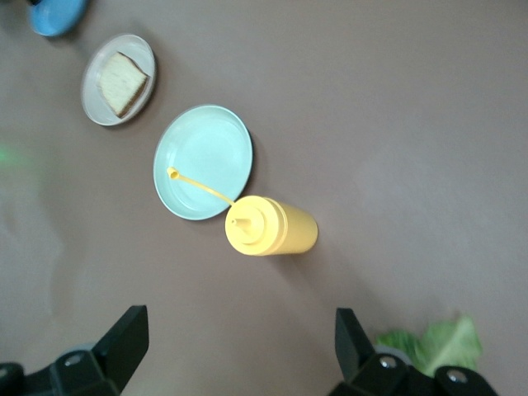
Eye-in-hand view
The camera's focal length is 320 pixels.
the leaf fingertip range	320 millimeters
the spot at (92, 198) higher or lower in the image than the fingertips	higher
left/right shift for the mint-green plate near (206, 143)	90 millimeters left
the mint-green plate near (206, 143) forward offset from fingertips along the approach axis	415 millimeters
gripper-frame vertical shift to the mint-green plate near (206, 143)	110 millimeters up
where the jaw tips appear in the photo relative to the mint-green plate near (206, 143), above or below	below
